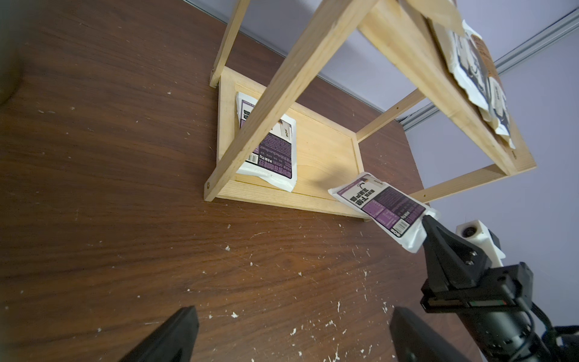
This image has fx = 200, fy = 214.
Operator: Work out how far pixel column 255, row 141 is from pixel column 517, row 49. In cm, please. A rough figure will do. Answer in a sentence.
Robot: I get 75 centimeters.
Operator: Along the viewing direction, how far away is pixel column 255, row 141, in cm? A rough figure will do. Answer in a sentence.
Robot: That's 15 centimeters.
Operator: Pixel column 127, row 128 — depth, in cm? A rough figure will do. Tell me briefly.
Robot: Close to 21 centimeters.
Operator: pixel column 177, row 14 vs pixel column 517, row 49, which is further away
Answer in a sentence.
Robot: The more distant is pixel column 517, row 49.
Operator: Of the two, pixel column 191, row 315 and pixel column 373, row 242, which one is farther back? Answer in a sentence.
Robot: That's pixel column 373, row 242.
